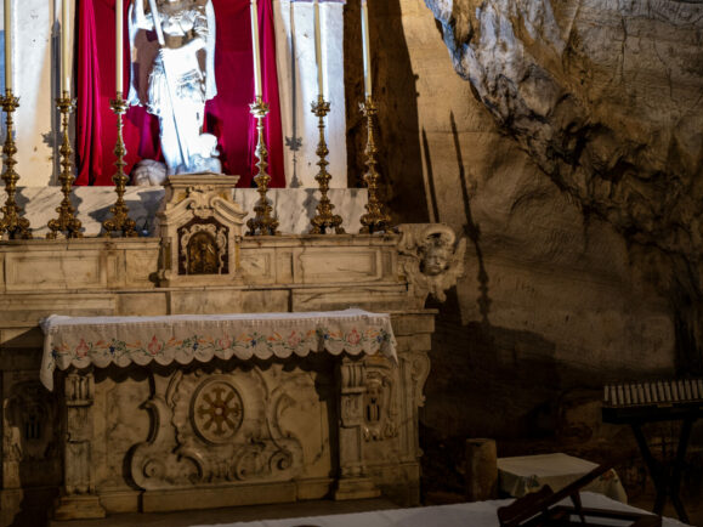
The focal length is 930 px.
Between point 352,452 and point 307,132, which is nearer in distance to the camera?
point 352,452

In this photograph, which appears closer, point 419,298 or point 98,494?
point 98,494

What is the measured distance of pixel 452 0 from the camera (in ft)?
32.3

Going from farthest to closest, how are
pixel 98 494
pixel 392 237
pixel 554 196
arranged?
pixel 554 196, pixel 392 237, pixel 98 494

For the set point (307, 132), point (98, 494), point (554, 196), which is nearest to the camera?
point (98, 494)

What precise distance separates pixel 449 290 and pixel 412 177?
1.44 meters

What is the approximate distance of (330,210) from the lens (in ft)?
24.1

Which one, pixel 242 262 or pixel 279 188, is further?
pixel 279 188

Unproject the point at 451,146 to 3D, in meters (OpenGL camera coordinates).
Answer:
(1.14, 1.36, -10.92)

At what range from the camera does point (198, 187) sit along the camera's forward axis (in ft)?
21.4

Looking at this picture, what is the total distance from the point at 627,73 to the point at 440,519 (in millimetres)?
6321

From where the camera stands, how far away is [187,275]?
21.2 feet

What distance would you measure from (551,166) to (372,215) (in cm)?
366

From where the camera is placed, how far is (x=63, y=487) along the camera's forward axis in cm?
581

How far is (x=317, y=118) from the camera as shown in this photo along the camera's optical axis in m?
8.79

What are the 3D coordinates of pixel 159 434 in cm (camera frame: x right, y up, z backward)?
(-125, -111, -601)

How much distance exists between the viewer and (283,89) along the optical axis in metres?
8.74

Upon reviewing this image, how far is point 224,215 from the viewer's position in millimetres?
6545

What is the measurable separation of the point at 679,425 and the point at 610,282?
5.84 ft

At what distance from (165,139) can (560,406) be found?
485cm

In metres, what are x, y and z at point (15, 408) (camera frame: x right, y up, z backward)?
(-2.24, -0.97, -6.07)

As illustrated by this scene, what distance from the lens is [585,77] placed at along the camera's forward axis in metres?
9.07

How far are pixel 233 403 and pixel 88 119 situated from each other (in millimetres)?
3409
